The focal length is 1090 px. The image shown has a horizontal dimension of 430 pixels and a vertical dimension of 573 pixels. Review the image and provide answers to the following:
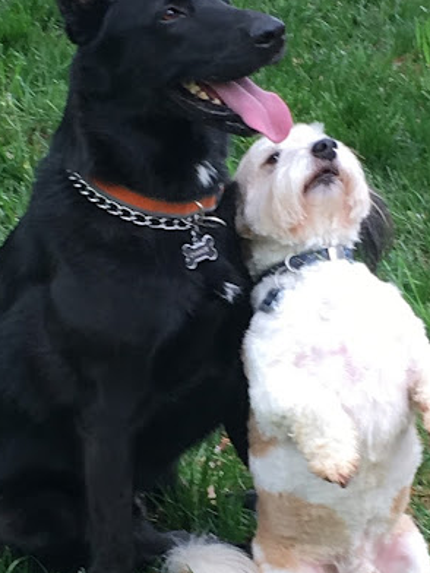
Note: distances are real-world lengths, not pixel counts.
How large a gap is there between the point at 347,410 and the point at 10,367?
33.1 inches

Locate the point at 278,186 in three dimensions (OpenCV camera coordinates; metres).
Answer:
(0.14, -0.22, 2.38)

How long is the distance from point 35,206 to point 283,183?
605 mm

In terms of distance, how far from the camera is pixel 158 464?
2.67 meters

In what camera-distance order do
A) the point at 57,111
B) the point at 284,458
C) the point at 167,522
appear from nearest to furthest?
the point at 284,458 → the point at 167,522 → the point at 57,111

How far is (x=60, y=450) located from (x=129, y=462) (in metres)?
0.24

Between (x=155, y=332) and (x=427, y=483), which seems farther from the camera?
(x=427, y=483)

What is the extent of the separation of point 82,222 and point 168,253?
0.21 metres

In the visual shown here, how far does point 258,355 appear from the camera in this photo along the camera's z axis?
2.31m

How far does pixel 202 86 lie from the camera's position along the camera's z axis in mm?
2494

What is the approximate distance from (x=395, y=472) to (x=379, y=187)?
1836 mm

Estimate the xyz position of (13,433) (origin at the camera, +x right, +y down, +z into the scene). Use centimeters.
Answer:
(-49, 36, 266)

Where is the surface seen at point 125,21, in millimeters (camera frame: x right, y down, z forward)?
(-206, -609, 2511)

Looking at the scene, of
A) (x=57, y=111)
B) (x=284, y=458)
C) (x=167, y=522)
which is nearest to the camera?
(x=284, y=458)

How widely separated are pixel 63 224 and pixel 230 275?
40cm

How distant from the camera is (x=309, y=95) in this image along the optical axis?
14.2 feet

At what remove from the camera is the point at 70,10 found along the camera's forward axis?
8.41 feet

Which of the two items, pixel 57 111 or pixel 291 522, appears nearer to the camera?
pixel 291 522

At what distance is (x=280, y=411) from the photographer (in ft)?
7.25

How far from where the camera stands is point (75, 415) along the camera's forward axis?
8.21 feet

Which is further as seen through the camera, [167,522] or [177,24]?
[167,522]

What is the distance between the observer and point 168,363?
2.46m

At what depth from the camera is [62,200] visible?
2515 mm
